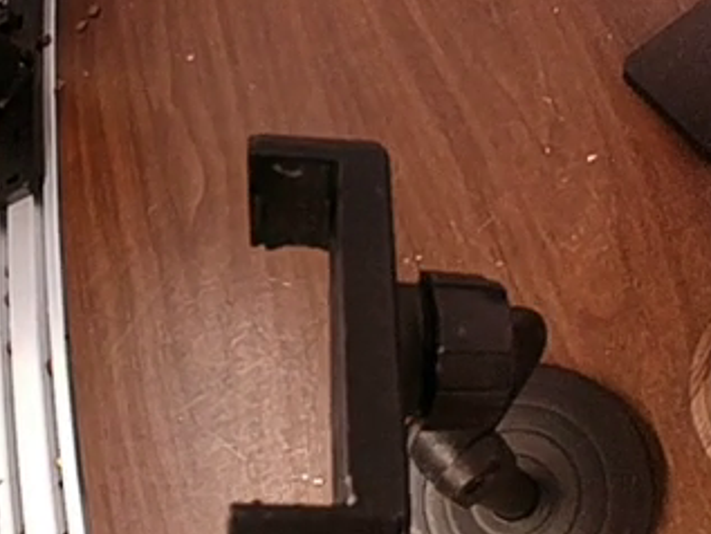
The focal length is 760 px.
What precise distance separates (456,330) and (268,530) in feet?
0.133

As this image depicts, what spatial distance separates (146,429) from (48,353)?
83mm

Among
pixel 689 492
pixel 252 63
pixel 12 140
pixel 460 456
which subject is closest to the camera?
pixel 460 456

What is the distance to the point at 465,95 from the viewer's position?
1.235 ft

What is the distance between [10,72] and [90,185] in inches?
4.48

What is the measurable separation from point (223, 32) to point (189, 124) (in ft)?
0.218

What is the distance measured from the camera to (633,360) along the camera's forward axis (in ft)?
0.999

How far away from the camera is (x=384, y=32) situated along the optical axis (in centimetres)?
40.7

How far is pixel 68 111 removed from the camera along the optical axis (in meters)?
0.467

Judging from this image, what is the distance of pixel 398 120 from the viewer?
0.383m

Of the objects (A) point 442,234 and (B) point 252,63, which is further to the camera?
(B) point 252,63

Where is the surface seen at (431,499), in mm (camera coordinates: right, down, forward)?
(31, 92, 295)

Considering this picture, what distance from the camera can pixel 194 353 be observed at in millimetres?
370

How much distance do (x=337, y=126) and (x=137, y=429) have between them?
18.6 cm

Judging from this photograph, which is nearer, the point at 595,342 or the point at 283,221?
the point at 283,221

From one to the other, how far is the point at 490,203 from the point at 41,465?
267 mm

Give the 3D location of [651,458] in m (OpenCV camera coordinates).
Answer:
(0.121, 0.077, 0.287)

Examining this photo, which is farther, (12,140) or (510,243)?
(12,140)

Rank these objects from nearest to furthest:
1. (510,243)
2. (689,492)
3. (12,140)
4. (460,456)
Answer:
(460,456)
(689,492)
(510,243)
(12,140)

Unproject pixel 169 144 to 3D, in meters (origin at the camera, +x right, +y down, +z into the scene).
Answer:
(-0.107, -0.070, 0.425)

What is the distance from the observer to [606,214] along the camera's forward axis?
1.087 feet

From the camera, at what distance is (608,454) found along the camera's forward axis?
282 millimetres

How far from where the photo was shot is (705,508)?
0.895ft
